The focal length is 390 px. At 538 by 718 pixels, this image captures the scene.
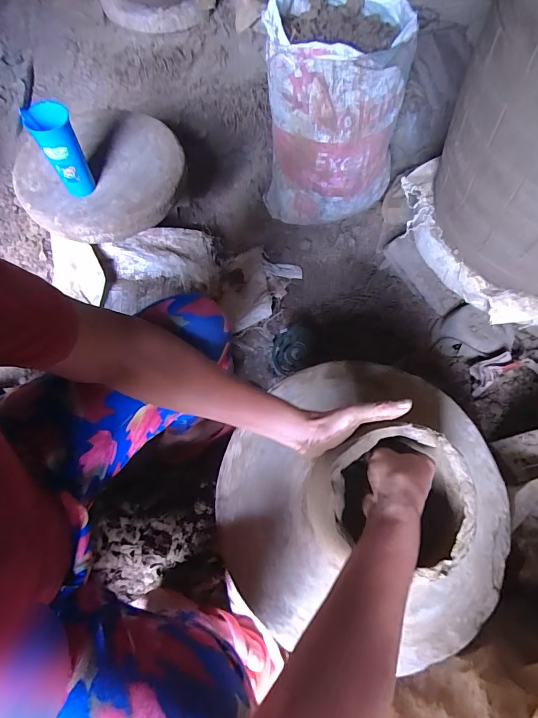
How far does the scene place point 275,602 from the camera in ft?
1.439

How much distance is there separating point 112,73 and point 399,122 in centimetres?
92.8

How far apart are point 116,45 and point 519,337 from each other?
151.1cm

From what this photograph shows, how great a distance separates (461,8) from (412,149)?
1.245 ft

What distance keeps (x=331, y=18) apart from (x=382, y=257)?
46.8cm

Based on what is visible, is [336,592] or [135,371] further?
[135,371]

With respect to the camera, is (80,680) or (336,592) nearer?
(336,592)

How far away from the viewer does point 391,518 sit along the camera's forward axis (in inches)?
11.96

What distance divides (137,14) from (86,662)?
150.5 cm

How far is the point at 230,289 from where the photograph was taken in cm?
94.4

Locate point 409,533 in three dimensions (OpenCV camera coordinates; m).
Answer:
(0.106, 0.132, 0.293)

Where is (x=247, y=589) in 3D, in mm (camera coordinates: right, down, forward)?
(-25, 265, 447)

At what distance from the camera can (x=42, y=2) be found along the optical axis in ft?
4.567

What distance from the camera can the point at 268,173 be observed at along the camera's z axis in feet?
3.643

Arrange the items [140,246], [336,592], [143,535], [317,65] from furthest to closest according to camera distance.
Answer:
[140,246] → [317,65] → [143,535] → [336,592]

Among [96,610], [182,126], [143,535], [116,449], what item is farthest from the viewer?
[182,126]

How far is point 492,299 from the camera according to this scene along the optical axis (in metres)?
0.617

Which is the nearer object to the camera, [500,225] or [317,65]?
[500,225]

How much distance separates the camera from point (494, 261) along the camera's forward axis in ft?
1.935

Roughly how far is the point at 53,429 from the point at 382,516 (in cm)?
34.6

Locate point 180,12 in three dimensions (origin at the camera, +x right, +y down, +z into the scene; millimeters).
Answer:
(-268, -1050, 1178)

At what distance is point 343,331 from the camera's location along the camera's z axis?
33.47 inches

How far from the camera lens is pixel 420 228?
27.63 inches
